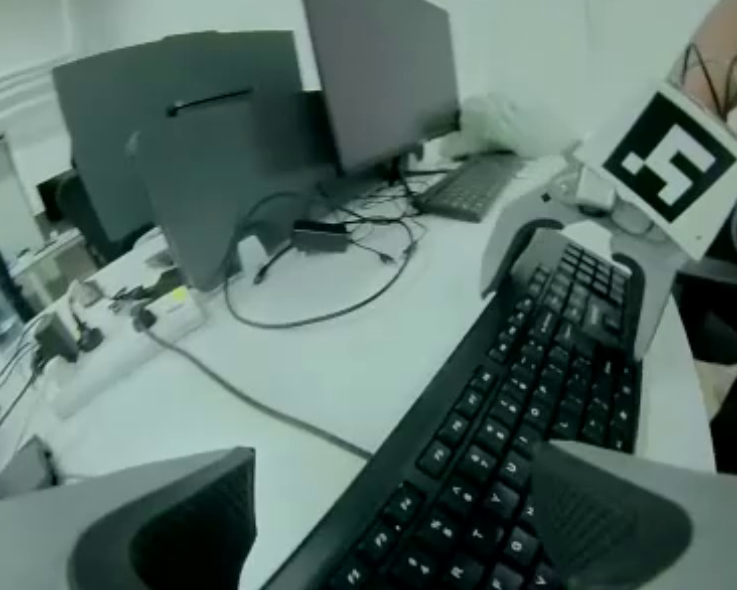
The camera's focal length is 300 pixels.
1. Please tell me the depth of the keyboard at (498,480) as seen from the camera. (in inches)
About 4.3 in from the camera.
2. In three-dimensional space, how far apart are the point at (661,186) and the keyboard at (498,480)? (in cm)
Best guess: 16.8 cm.
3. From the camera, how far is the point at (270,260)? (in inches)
The camera is 19.7 in from the point at (270,260).
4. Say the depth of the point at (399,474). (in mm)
It's 113 mm away.
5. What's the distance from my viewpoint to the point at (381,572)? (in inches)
The camera is 3.7 in from the point at (381,572).
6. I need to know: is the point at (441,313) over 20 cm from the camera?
Yes.
